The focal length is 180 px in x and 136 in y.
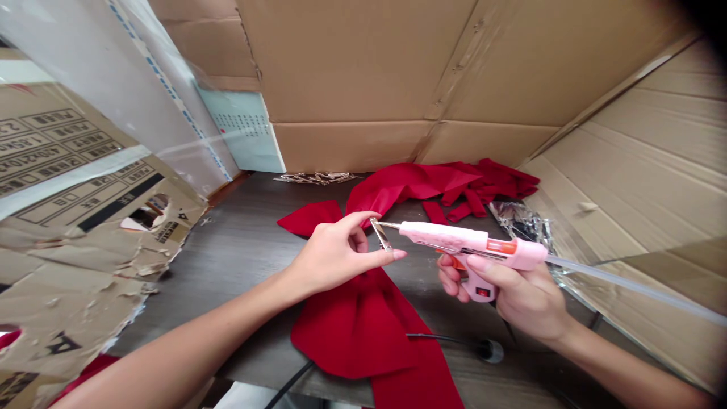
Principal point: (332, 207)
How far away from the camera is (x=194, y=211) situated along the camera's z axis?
13.66 inches

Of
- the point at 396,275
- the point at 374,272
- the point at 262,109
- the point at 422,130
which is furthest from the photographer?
the point at 422,130

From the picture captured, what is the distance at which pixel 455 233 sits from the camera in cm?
15.7

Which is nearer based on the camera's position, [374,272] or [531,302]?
[531,302]

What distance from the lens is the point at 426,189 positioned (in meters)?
0.415

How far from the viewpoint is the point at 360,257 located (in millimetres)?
180

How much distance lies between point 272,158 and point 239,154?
0.311ft

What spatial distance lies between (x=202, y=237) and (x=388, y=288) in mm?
318

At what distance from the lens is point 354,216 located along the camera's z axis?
20.7 centimetres

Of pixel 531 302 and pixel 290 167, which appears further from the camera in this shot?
pixel 290 167

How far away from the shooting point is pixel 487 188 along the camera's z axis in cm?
42.0

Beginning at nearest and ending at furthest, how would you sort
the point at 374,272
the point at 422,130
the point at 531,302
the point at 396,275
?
1. the point at 531,302
2. the point at 374,272
3. the point at 396,275
4. the point at 422,130

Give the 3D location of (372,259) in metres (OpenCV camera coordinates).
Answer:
(0.040, 0.068, 0.181)

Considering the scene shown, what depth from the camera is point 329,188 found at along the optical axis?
450 millimetres

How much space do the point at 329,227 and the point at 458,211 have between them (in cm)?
31.7

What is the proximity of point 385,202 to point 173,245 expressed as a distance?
377mm

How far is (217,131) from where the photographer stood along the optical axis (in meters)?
0.431

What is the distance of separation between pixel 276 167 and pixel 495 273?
0.497 metres

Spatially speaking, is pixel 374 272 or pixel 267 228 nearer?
pixel 374 272

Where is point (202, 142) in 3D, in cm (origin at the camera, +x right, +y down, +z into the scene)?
(-28.1, -18.7, 40.0)

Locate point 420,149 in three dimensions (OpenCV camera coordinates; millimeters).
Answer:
(225, -194, 465)

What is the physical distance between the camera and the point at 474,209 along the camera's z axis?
0.373m

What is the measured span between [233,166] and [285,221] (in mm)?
313
